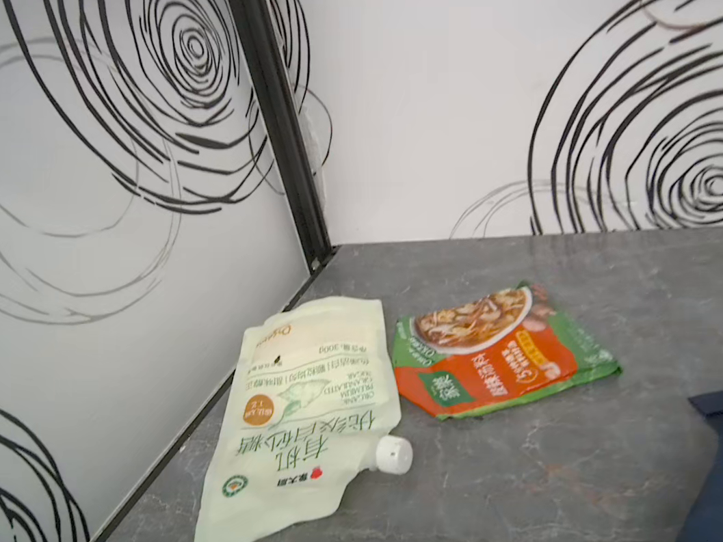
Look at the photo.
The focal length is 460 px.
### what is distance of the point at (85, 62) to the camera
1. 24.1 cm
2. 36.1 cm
2. 36.1 cm

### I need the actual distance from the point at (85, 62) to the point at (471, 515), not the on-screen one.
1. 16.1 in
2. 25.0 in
1. 16.1 in

